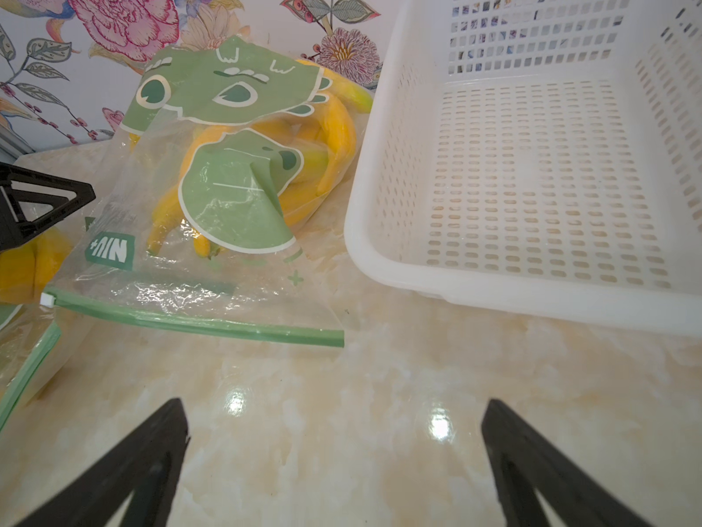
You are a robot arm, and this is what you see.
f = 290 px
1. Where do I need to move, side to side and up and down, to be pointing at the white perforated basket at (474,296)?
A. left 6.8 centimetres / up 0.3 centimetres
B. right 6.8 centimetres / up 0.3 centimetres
B.
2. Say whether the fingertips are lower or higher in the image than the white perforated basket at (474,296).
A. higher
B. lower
B.
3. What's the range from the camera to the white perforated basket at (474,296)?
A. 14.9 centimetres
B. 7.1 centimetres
A.
